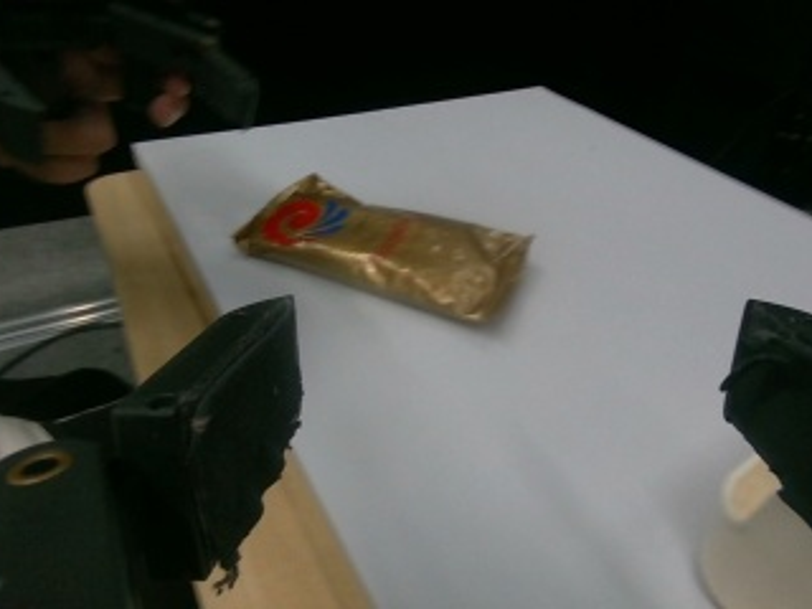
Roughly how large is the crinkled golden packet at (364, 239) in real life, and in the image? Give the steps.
Actual span ~ 19.1 cm
Edges: (262, 210), (513, 283)
Span in pixels = sqrt((513 - 262)**2 + (283 - 210)**2) = 261 px
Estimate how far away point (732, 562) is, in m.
0.204
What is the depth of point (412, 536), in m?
0.240
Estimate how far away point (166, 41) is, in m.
0.258
